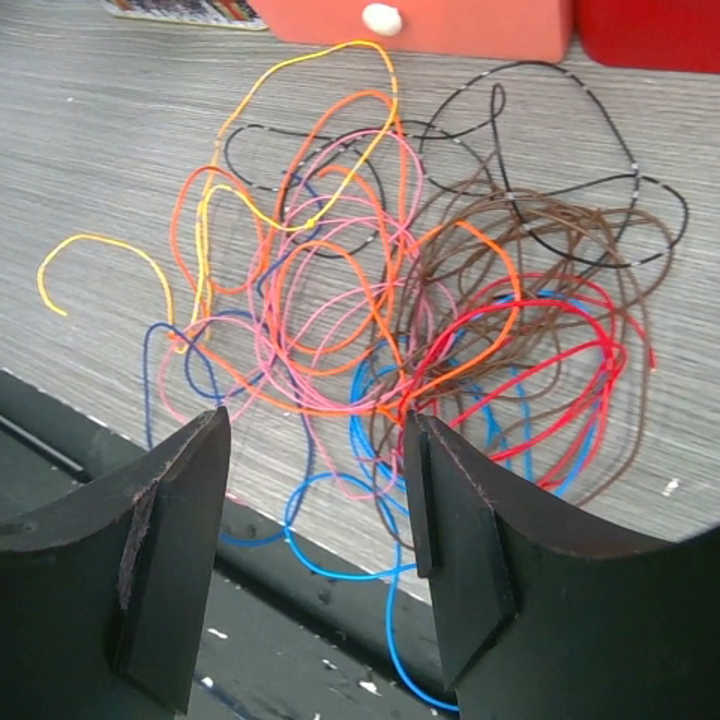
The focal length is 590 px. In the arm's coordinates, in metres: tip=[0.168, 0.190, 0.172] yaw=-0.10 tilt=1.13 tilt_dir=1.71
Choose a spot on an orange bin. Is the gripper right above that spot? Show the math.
Orange bin: pixel (483, 29)
Spot straight below the gripper: (463, 456)
Offset right in the picture ≈ 0.026 m
Offset up in the picture ≈ 0.211 m
Picture right, in the arm's axes = (cos(yaw), sin(yaw)) = (cos(-0.10), sin(-0.10)) = (0.995, -0.100)
Picture up, in the arm's axes = (-sin(yaw), cos(yaw)) = (0.100, 0.995)
Move = offset right · picture right + offset up · picture up = 0.026 · (0.995, -0.100) + 0.211 · (0.100, 0.995) = (0.047, 0.207) m
Goal = tip + move = (0.168, 0.190) + (0.047, 0.207) = (0.215, 0.397) m
Length of the move = √(0.047² + 0.207²) = 0.212 m
Lined up (within 0.02 m)? 0.212 ≥ 0.02, so no
